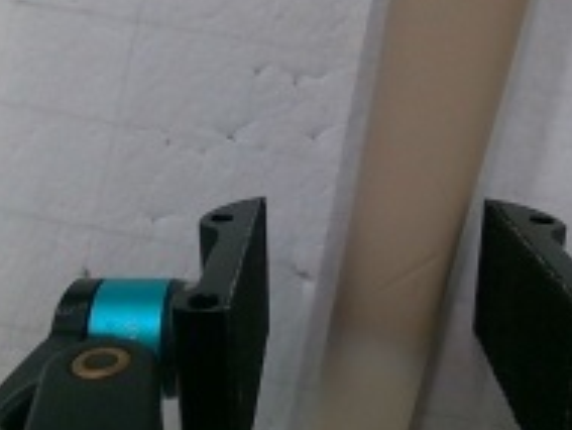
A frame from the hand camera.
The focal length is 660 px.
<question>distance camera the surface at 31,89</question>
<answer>about 12.5 centimetres</answer>
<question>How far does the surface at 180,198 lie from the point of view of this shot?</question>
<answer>about 12.1 centimetres</answer>
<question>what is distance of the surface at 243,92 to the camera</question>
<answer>about 12.2 centimetres</answer>
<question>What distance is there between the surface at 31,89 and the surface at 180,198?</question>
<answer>about 3.5 centimetres</answer>
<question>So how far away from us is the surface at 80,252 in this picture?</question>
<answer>about 12.1 centimetres</answer>
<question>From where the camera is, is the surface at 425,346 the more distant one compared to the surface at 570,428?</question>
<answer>yes</answer>
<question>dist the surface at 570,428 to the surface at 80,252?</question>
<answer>about 8.7 centimetres</answer>
